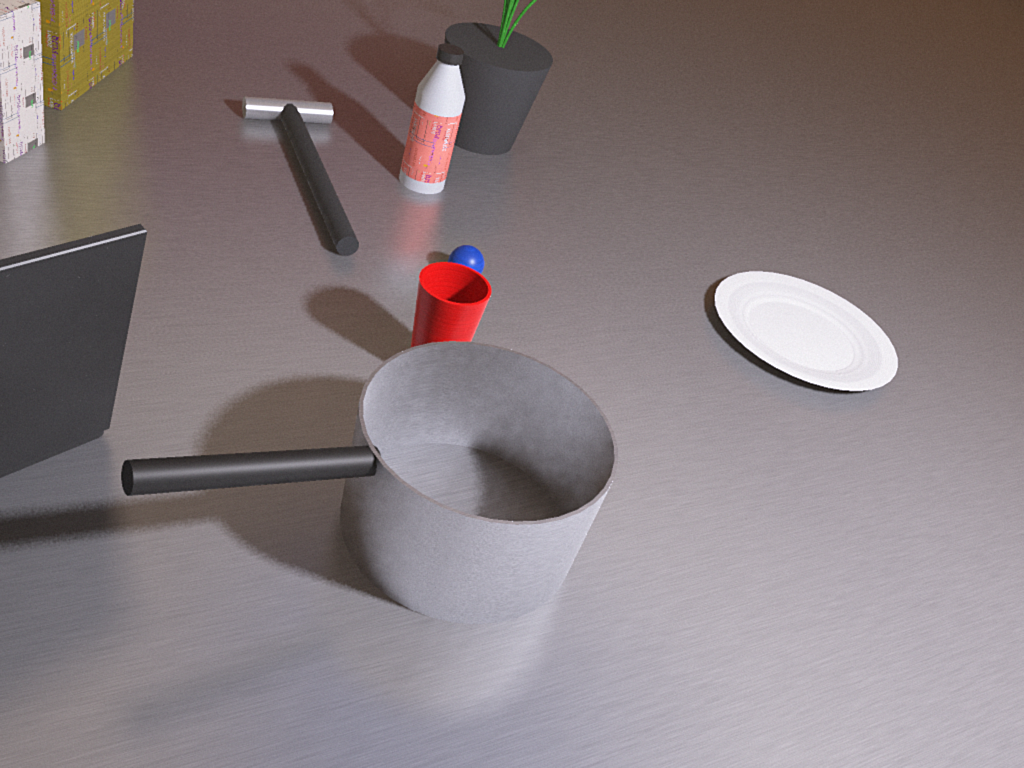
Question: What is the direct line distance between the pot at (458, 456) and the cup at (443, 313)? Tell me briefly.
Answer: Estimated: 12.7 centimetres.

Question: How far does the camera sit from the plate at (806, 331)? Tell me briefly.
Answer: Around 120.7 centimetres.

Question: Let me know the depth of the pot at (458, 456). Answer in a sentence.
Answer: That's 88.4 centimetres.

Question: What's the depth to the bottle at (434, 124)? Answer in a sentence.
Answer: I'd say 117.8 centimetres.

Question: Of the two, the cup at (443, 313) and the spot at (66, 332), which is closest to the camera? Answer in a sentence.
Answer: The spot at (66, 332) is closer to the camera.

